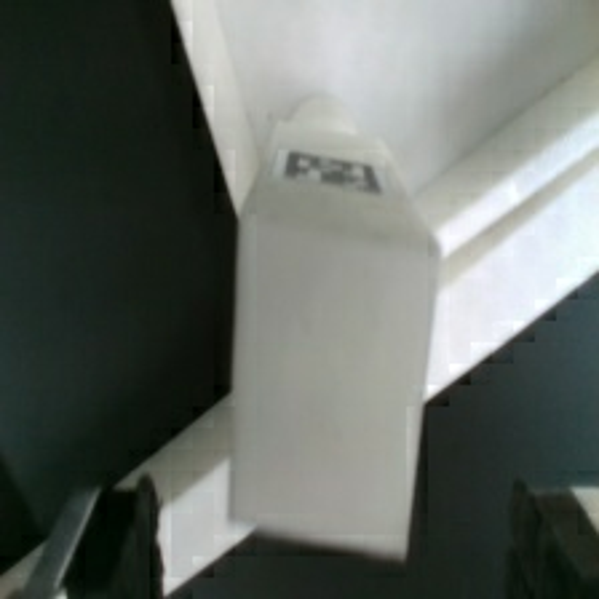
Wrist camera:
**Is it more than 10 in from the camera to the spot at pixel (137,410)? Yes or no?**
No.

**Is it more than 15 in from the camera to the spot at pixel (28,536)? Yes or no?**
No.

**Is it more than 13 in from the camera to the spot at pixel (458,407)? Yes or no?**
No.

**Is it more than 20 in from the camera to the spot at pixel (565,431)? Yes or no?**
No.

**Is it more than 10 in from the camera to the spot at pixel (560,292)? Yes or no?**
No.

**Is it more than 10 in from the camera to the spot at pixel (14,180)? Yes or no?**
No.

